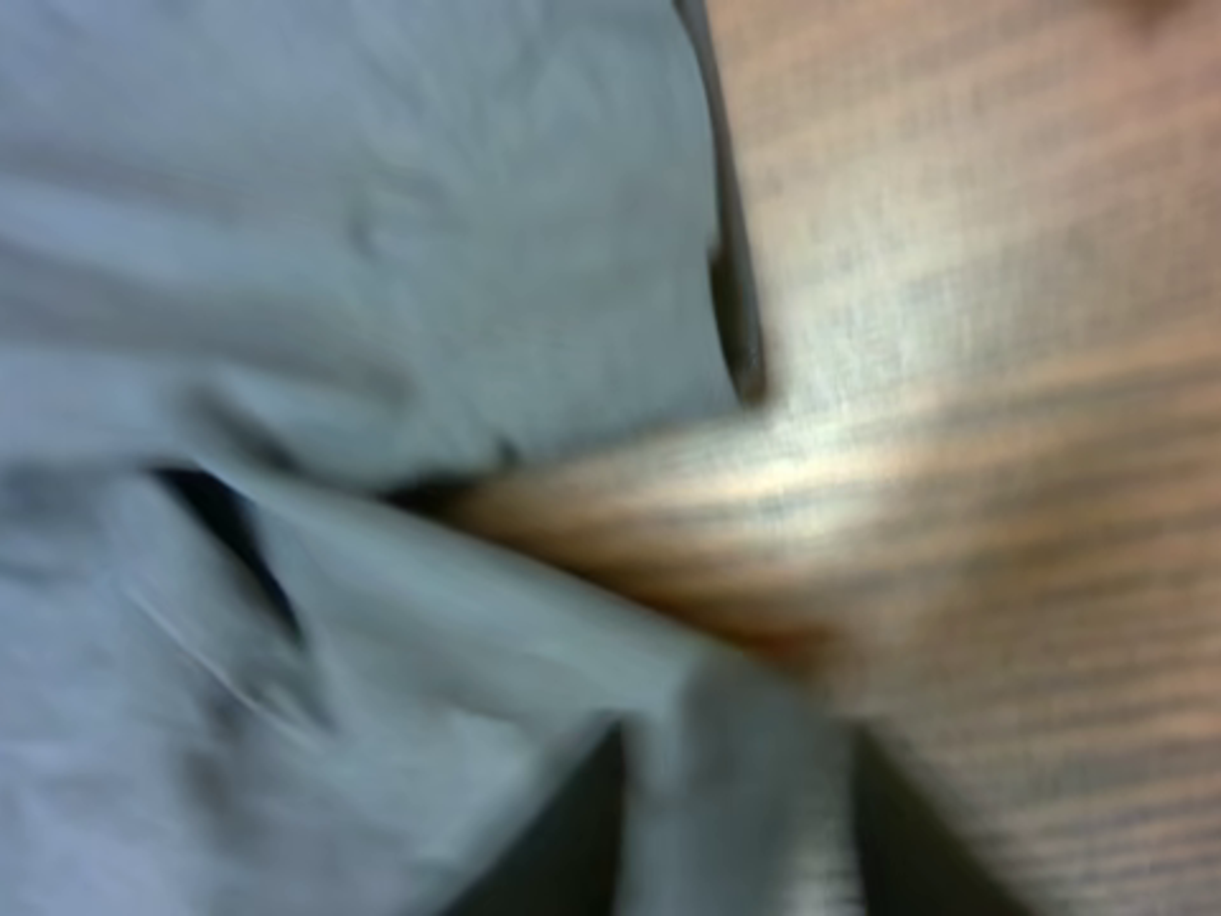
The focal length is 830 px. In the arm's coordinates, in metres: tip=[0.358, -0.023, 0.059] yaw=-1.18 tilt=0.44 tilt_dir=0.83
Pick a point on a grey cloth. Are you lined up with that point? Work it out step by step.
Grey cloth: at (321, 225)
Going straight down, the gripper lands at: (805, 620)
Error right in the picture: about -0.107 m
Error up in the picture: about 0.082 m
Picture right, in the arm's axes = (cos(yaw), sin(yaw)) = (cos(-1.18), sin(-1.18)) = (0.381, -0.925)
Picture up, in the arm's axes = (-sin(yaw), cos(yaw)) = (0.925, 0.381)
Move = error right * picture right + error up * picture up = -0.107 * (0.381, -0.925) + 0.082 * (0.925, 0.381) = (0.035, 0.130) m
Goal = tip + move = (0.358, -0.023) + (0.035, 0.130) = (0.393, 0.107) m
Distance to move = sqrt(0.035^2 + 0.130^2) = 0.135 m
Lined up (within 0.02 m)? 0.135 >= 0.02, so no
